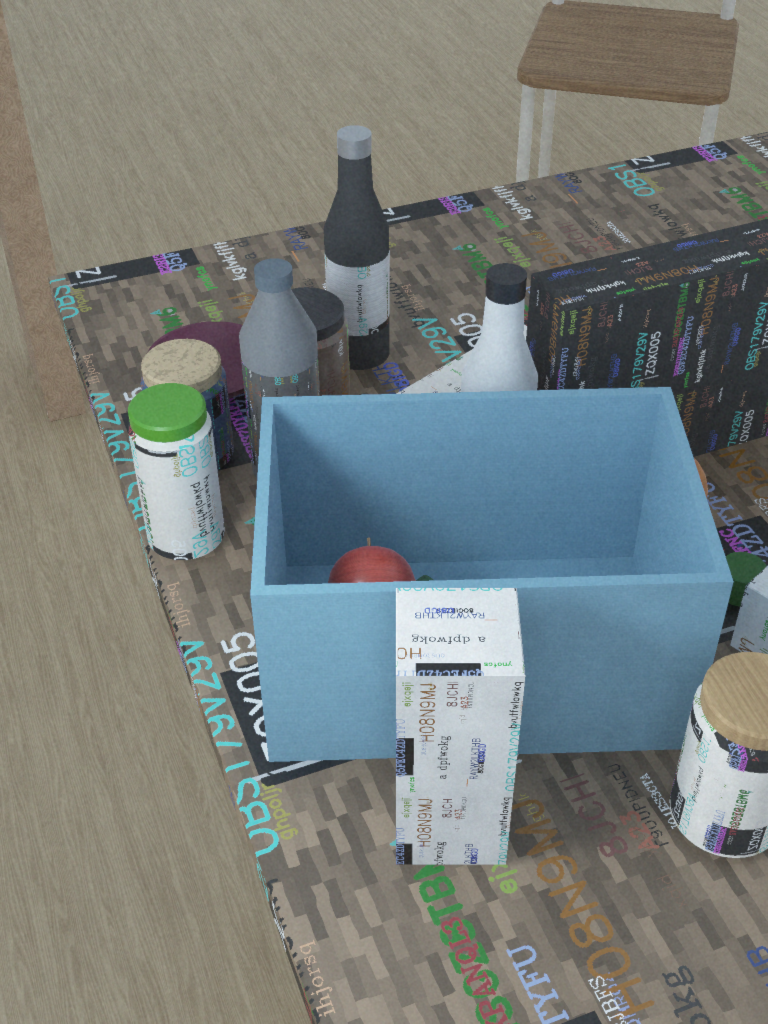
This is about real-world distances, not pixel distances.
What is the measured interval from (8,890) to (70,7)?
3.210 m

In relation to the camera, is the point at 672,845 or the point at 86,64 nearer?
the point at 672,845

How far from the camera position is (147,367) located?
1.083 m

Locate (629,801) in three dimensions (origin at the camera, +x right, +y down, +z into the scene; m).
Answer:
(0.168, 0.199, 0.887)

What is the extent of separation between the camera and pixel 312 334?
3.430ft

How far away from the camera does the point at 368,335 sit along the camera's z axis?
4.031 feet

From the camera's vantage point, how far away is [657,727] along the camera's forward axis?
35.49 inches

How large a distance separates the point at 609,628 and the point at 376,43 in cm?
344.2

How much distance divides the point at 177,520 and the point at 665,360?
41.7 centimetres

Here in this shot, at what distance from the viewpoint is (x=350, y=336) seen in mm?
1229

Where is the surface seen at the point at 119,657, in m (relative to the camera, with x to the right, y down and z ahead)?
(-0.435, 0.239, 2.125)

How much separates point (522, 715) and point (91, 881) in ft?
3.699

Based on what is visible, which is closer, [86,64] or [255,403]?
[255,403]

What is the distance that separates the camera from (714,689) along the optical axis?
792 mm

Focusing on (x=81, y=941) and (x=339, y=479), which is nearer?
(x=339, y=479)

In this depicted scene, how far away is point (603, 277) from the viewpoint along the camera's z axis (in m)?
1.016

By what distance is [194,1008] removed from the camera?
66.21 inches
